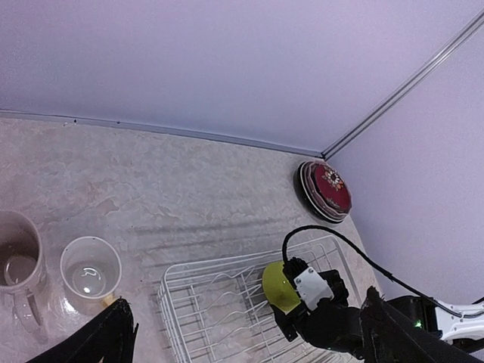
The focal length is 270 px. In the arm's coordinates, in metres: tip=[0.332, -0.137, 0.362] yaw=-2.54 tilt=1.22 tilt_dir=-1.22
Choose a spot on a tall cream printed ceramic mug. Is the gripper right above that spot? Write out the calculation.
Tall cream printed ceramic mug: at (23, 264)
Where the gripper would land: (118, 343)
Offset right in the picture ≈ -0.173 m
Offset up in the picture ≈ 0.077 m
Picture right, in the arm's axes = (cos(yaw), sin(yaw)) = (cos(-2.54), sin(-2.54)) = (-0.824, -0.566)
Picture up, in the arm's axes = (-sin(yaw), cos(yaw)) = (0.566, -0.824)
Move = offset right × picture right + offset up × picture up = -0.173 × (-0.824, -0.566) + 0.077 × (0.566, -0.824) = (0.186, 0.034) m
Goal = tip + move = (0.332, -0.137) + (0.186, 0.034) = (0.518, -0.103) m
Length of the move = √(0.186² + 0.034²) = 0.189 m
Lined up (within 0.02 m)? 0.189 ≥ 0.02, so no
